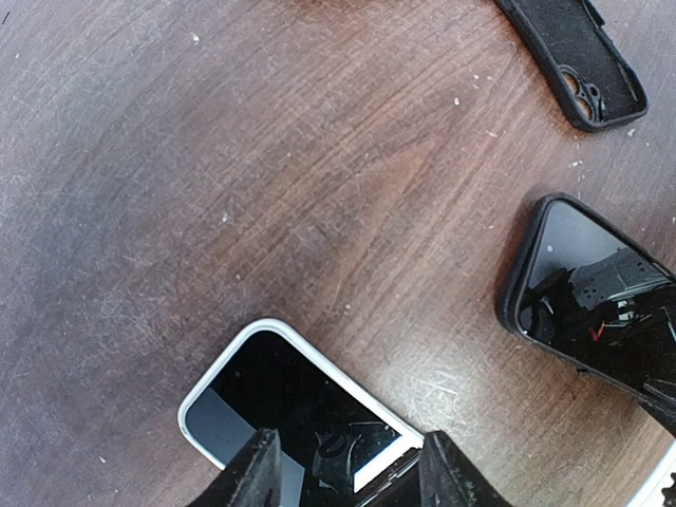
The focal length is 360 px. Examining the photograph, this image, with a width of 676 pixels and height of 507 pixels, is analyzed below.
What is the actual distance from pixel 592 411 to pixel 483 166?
0.151 meters

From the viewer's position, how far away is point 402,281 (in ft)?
0.527

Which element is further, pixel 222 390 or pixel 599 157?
pixel 599 157

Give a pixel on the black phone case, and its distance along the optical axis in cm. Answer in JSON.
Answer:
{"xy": [517, 277], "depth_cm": 15.2}

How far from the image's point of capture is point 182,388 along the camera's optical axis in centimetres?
15.6

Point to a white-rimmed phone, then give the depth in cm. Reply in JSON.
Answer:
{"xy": [285, 401], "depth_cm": 14.5}

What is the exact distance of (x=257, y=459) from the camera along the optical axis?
0.074m

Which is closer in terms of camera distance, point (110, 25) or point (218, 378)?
point (218, 378)

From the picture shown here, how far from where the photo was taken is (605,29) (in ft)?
0.561

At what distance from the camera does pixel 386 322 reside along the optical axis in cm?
16.0

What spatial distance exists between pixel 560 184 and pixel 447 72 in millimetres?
85

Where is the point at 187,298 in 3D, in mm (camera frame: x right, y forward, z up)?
(-77, 159, -16)

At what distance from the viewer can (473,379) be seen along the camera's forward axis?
0.159 meters

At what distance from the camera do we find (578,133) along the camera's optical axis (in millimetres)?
167

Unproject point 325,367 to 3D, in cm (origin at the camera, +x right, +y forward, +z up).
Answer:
(-0.9, 14.6, -4.3)

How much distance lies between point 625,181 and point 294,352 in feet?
0.688

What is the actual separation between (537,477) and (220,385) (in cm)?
17.7

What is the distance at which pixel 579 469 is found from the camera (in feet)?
0.513

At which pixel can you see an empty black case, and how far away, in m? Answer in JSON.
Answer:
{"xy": [576, 58], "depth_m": 0.164}

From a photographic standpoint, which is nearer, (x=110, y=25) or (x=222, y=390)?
(x=222, y=390)
